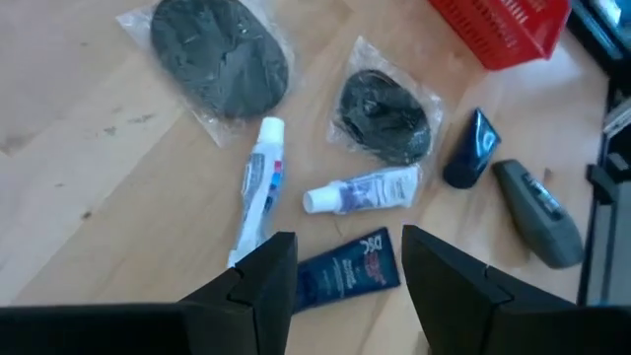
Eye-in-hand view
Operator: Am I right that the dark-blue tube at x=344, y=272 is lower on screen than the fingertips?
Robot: Yes.
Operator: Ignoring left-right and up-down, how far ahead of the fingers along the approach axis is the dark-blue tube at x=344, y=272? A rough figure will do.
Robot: 0.08 metres more.
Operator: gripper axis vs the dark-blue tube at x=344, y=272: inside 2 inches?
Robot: No
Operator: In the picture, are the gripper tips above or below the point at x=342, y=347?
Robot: In the picture, the gripper tips are above the point at x=342, y=347.
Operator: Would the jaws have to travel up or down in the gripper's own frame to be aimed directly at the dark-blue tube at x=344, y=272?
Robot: Shift down.
